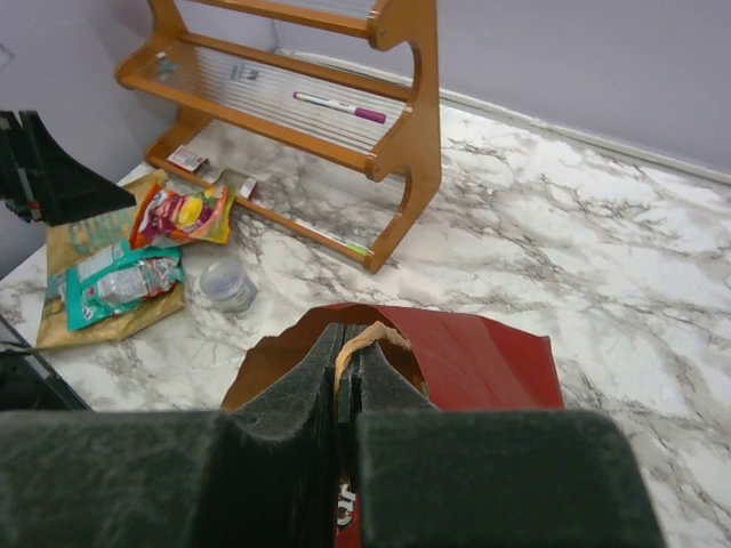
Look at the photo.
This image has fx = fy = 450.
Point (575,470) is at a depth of 3.2 cm.
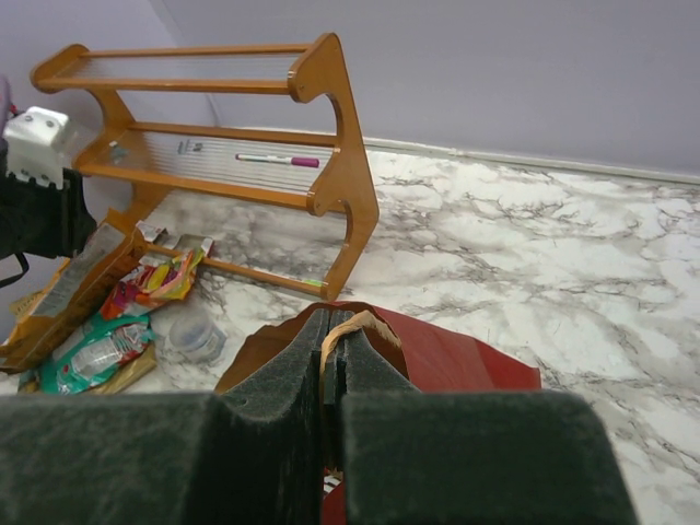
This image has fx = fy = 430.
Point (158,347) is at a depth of 64.7 cm.
